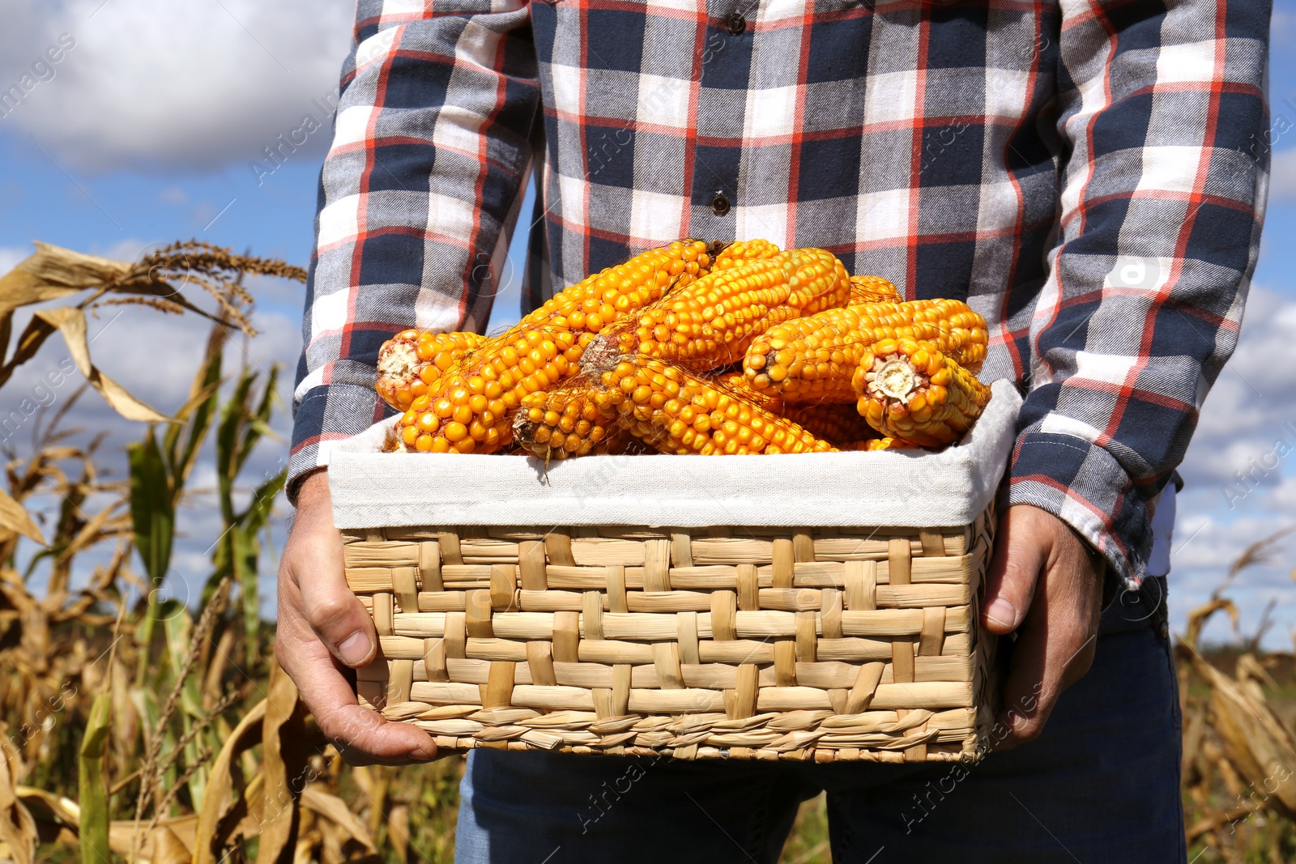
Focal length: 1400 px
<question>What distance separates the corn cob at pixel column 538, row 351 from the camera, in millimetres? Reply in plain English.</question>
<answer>Roughly 725 mm.</answer>
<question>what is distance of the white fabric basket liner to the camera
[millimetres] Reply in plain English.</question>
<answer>It's about 696 mm away.</answer>
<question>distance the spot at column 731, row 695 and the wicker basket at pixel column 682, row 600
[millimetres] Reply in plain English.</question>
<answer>roughly 55 mm</answer>
